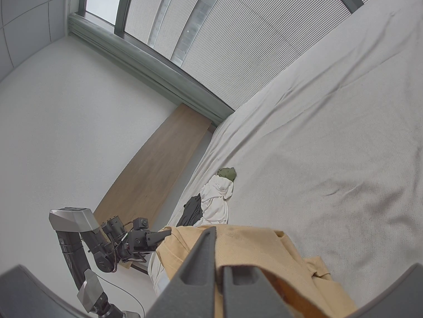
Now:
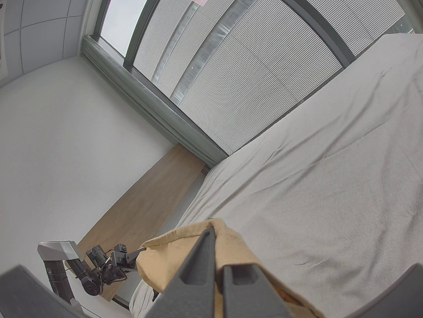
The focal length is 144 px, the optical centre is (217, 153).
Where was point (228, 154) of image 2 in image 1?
[234, 109]
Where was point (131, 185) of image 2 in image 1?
[138, 150]
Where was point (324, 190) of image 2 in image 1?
[345, 117]
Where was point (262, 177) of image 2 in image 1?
[273, 119]
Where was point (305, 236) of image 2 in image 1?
[330, 164]
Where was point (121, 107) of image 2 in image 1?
[118, 75]
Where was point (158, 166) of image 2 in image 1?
[163, 127]
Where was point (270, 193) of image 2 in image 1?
[284, 131]
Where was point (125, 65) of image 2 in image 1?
[117, 32]
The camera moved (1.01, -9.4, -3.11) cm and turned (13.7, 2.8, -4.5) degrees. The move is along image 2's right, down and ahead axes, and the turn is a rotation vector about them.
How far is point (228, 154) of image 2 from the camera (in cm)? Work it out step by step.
Match in image 1: (234, 109)
Lens distortion: small
Corrected for the turn = (234, 109) rotated by (-13.7, -2.8, 4.5) degrees = (228, 146)
Shift in y = 146 − 154 = -8 px, too small to triangulate
Depth by eye ≈ 157.8 cm
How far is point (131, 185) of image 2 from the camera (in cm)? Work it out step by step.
Match in image 1: (138, 150)
Lens distortion: too large to triangulate
Depth by eye ≈ 110.8 cm
